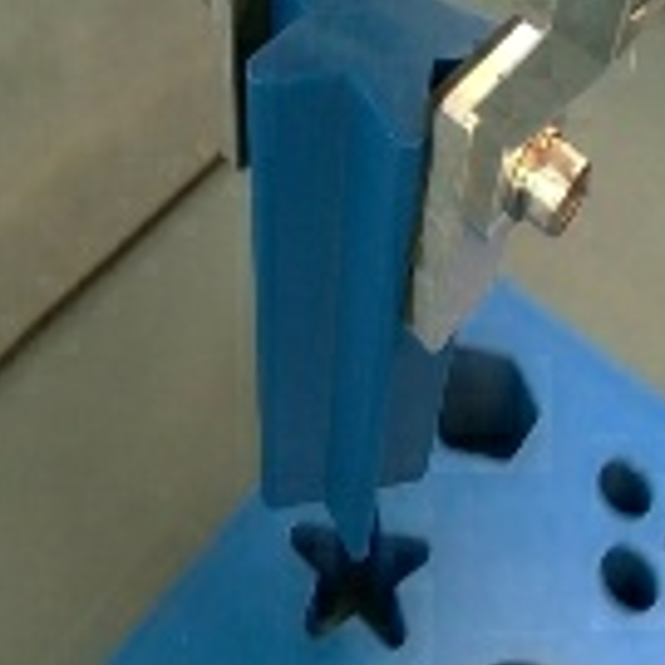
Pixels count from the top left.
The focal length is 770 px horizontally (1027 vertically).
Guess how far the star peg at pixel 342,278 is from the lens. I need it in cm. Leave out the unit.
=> 14.1
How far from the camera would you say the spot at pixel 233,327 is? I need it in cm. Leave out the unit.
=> 37.0
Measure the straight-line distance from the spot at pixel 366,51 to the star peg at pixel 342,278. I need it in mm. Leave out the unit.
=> 32
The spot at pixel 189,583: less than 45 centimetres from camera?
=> yes
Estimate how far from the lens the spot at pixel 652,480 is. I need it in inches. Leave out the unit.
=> 10.7
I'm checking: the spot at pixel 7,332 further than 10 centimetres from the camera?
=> yes
